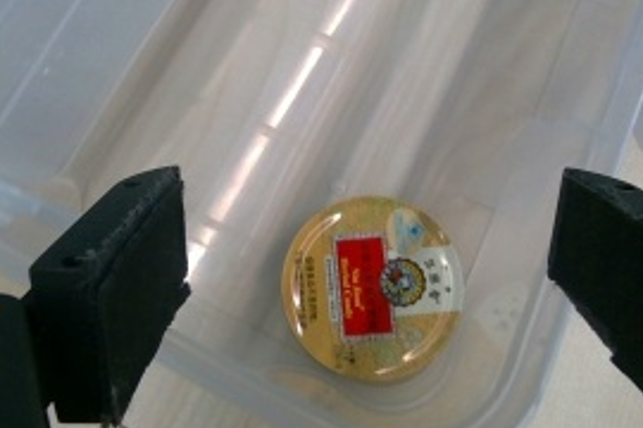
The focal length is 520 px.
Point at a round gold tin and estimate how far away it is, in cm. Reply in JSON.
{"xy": [372, 286], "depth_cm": 19.9}
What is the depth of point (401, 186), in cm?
23.7
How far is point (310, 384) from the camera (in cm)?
21.4
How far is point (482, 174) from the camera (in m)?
0.24
